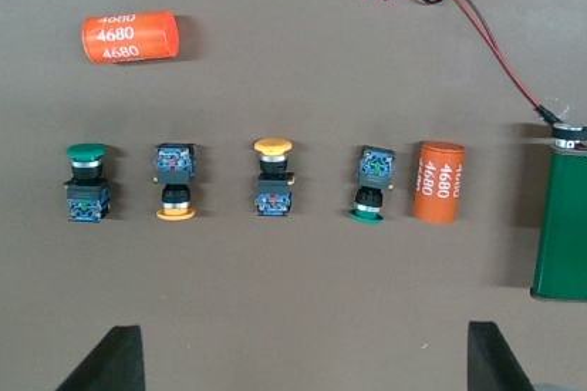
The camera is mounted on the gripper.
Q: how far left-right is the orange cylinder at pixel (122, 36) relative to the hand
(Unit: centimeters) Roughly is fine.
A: left: 20 cm
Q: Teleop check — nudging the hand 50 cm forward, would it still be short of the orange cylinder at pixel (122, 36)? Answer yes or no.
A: no
